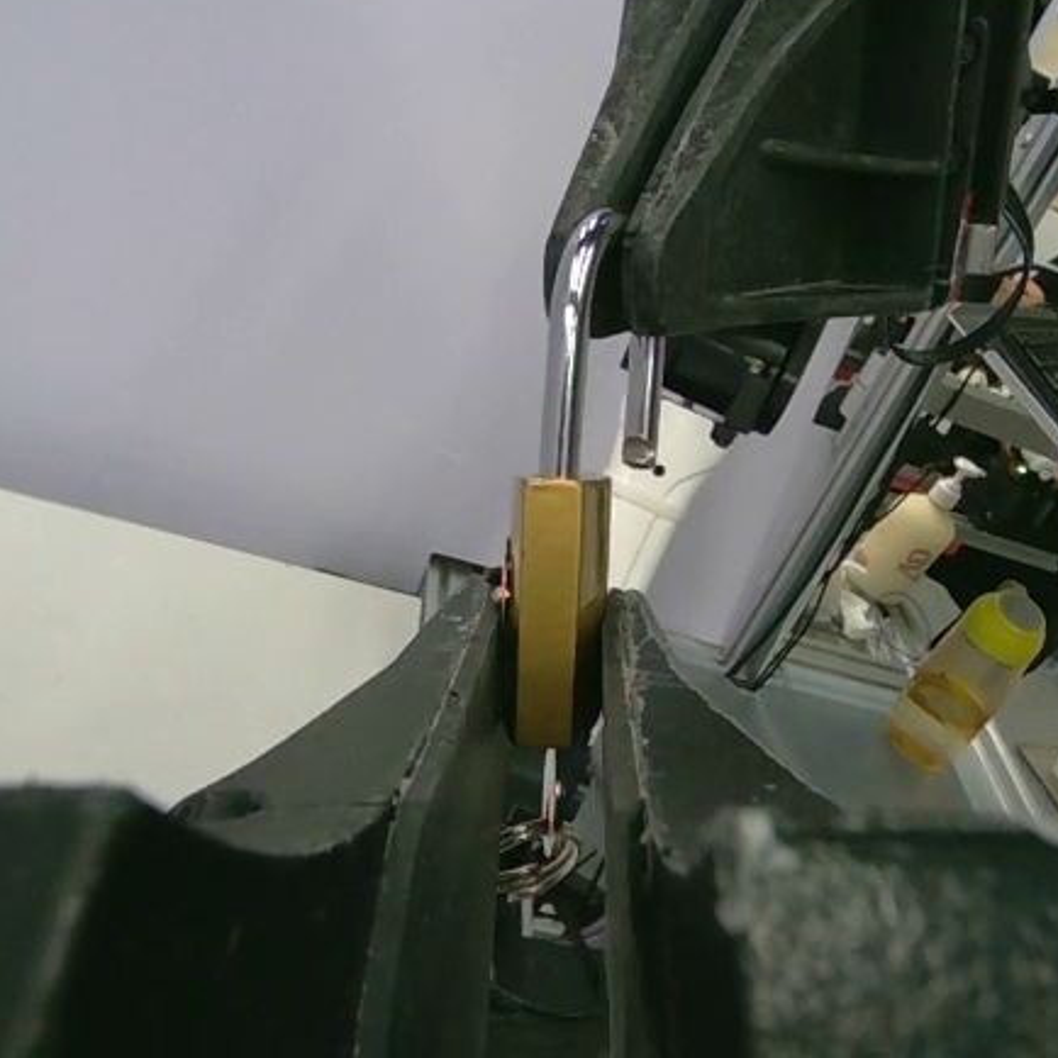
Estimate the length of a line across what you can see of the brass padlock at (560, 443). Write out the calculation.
True span: about 6.3 cm
Endpoints: (552, 747), (566, 245)
Span in pixels = sqrt((566 - 552)^2 + (747 - 245)^2) = 502 px
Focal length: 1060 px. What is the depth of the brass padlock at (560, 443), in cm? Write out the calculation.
Distance = focal length * true span / span in pixels = 1060 * 6.3 / 502 = 13.3 cm
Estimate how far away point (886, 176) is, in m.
0.174
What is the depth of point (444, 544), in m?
0.922
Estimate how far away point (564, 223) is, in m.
0.139
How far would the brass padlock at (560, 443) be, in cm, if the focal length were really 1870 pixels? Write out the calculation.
Distance = focal length * true span / span in pixels = 1870 * 6.3 / 502 = 23.5 cm
